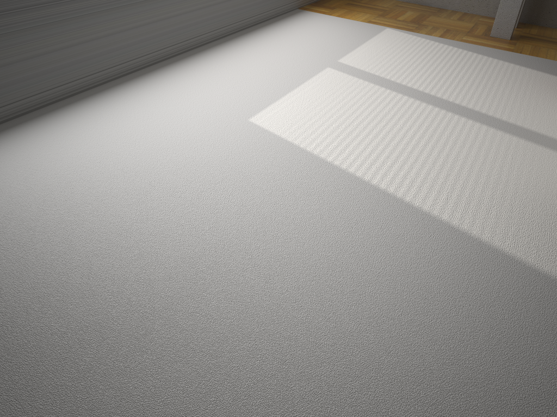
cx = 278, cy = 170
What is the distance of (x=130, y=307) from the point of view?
1.66 meters

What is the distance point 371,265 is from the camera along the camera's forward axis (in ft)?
6.30

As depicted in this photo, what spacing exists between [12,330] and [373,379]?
1156mm

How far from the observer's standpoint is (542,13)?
18.2ft

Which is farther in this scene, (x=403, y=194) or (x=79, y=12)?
(x=79, y=12)

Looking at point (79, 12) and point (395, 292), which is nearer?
point (395, 292)

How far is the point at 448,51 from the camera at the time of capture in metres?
4.49

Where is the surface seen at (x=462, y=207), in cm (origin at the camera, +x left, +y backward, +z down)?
(-89, -231, 18)

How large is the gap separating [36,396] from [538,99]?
365 cm

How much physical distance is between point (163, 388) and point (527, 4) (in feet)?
19.2

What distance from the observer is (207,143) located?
2.68 metres

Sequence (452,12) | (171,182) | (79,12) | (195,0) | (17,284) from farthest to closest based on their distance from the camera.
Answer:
(452,12) → (195,0) → (79,12) → (171,182) → (17,284)

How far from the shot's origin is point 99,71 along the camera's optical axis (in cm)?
322

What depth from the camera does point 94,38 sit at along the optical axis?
310cm

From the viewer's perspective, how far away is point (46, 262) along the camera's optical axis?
5.95ft

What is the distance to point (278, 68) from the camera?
3780 millimetres

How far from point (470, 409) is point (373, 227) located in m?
0.86

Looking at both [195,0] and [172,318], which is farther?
[195,0]

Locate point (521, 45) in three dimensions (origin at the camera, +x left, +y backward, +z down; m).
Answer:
(-2.43, -4.82, -1.25)

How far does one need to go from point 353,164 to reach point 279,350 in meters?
1.28

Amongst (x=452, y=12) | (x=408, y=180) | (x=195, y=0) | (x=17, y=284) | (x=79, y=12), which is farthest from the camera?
(x=452, y=12)

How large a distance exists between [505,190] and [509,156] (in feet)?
1.32

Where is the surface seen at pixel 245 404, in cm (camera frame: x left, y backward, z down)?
(9, -139, 68)
